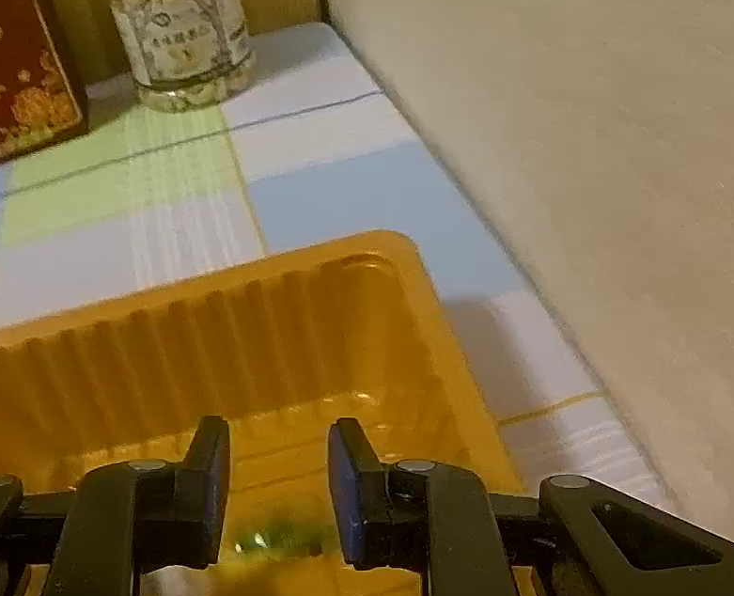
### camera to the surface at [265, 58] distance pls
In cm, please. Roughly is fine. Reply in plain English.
The surface at [265, 58] sits about 57 cm away.

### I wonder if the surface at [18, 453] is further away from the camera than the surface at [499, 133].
no

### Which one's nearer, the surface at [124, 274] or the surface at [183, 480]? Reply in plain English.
The surface at [183, 480].

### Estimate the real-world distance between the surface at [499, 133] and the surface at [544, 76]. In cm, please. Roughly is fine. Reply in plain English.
I get 7 cm.

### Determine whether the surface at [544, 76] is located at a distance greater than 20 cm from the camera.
yes

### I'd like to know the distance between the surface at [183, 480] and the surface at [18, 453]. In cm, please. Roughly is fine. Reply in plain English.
They're about 23 cm apart.

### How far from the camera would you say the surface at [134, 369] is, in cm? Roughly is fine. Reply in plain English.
The surface at [134, 369] sits about 29 cm away.

